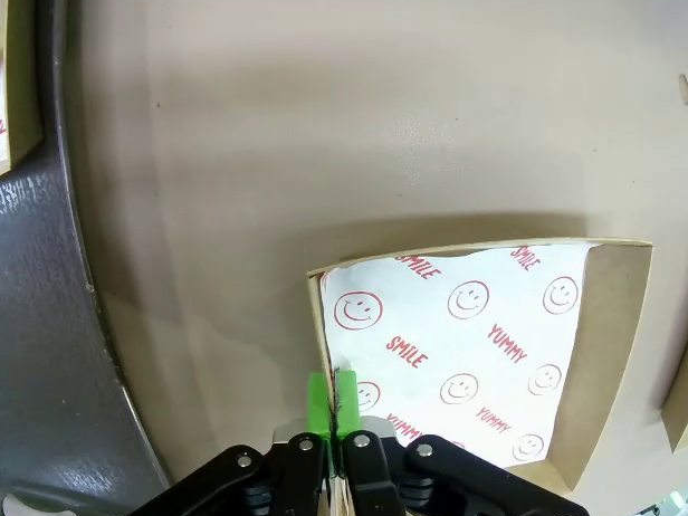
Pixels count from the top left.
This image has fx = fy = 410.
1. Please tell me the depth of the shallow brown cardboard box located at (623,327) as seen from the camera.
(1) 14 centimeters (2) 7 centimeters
(1)
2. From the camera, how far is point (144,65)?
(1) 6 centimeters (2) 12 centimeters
(2)
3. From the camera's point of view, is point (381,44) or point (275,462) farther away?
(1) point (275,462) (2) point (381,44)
(2)
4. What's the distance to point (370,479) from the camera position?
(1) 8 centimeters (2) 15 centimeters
(1)
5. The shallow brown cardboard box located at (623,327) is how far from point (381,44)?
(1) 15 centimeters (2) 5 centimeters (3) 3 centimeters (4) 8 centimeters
(1)
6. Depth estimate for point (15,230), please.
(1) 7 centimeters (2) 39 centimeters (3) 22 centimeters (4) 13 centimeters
(4)
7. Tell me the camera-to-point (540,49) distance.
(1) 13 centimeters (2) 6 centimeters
(1)
